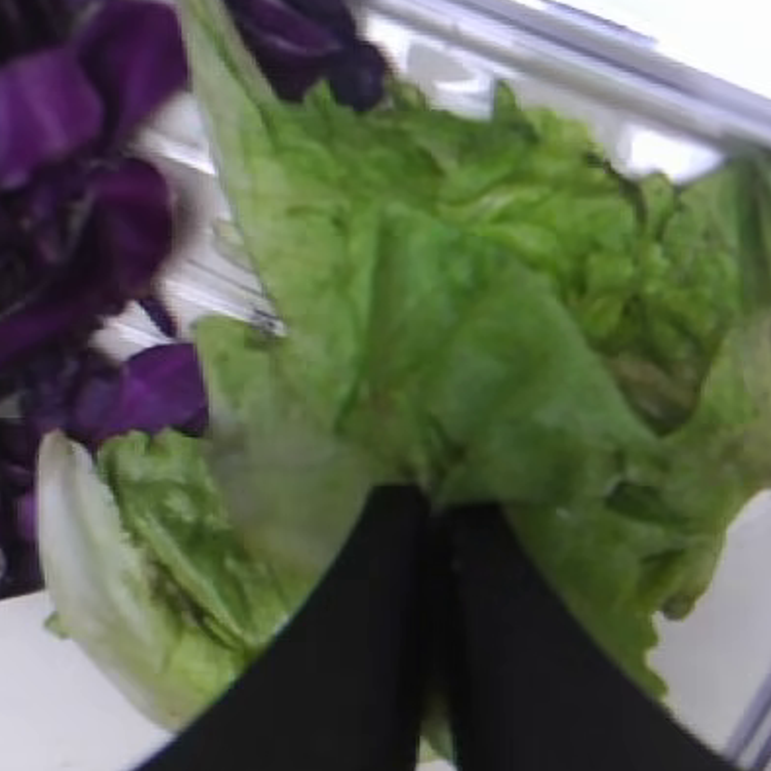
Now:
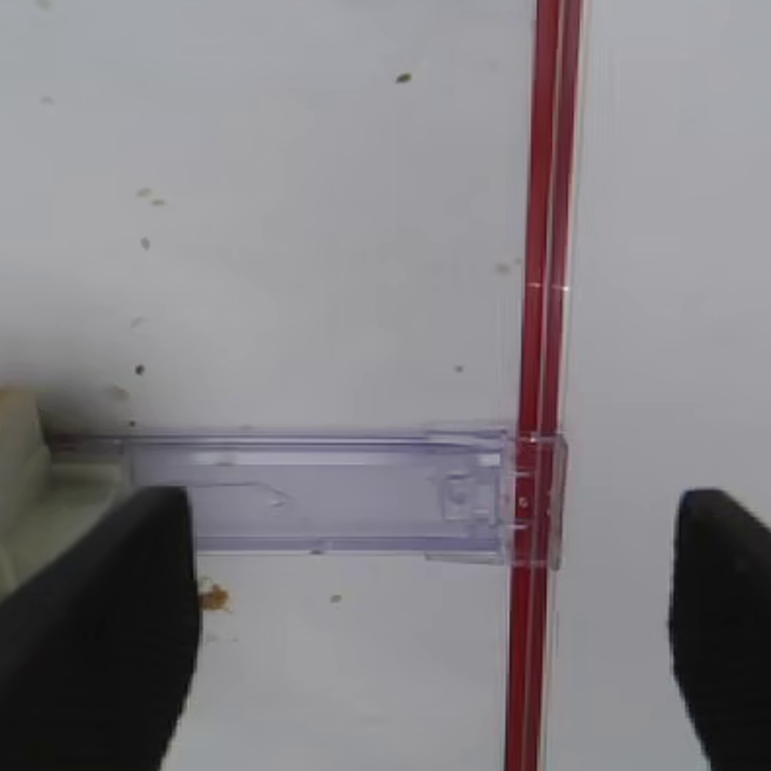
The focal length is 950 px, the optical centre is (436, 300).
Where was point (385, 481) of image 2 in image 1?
out of view
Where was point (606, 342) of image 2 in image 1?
out of view
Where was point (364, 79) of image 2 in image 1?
out of view
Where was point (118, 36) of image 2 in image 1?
out of view
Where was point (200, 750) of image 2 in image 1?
out of view
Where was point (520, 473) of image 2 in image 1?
out of view
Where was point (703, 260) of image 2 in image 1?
out of view
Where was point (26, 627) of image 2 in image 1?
on the gripper
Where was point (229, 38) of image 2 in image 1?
out of view
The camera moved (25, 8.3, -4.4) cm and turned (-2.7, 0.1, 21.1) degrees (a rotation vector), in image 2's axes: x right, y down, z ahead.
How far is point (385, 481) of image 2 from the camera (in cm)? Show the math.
Match in image 1: out of view, so can't triangulate
Estimated depth ≈ 25.7 cm
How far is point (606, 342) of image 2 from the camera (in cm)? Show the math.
Match in image 1: out of view, so can't triangulate
Estimated depth ≈ 24.4 cm
